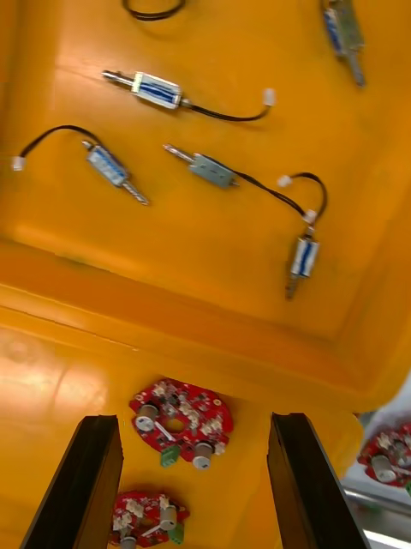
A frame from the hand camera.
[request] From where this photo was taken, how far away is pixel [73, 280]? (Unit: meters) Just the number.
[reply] 0.246
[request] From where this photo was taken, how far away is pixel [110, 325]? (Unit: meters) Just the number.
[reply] 0.216
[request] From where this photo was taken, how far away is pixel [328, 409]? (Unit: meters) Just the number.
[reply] 0.230
